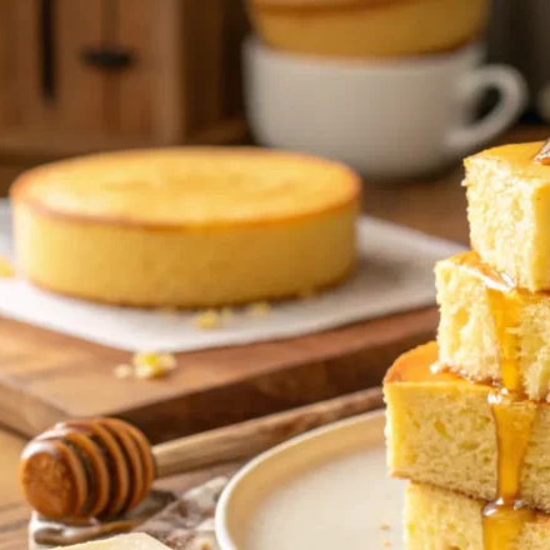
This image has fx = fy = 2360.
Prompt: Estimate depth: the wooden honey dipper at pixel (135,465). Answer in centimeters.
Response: Estimated at 79.1 centimeters.

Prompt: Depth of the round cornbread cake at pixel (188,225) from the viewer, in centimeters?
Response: The camera is 98.7 centimeters from the round cornbread cake at pixel (188,225).

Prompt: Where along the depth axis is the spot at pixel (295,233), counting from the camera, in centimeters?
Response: The camera is 101.5 centimeters from the spot at pixel (295,233).

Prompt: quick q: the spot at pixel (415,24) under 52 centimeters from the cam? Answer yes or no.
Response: no

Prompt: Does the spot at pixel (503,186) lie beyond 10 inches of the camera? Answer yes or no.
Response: yes

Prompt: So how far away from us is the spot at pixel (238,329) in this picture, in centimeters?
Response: Its depth is about 98.4 centimeters.

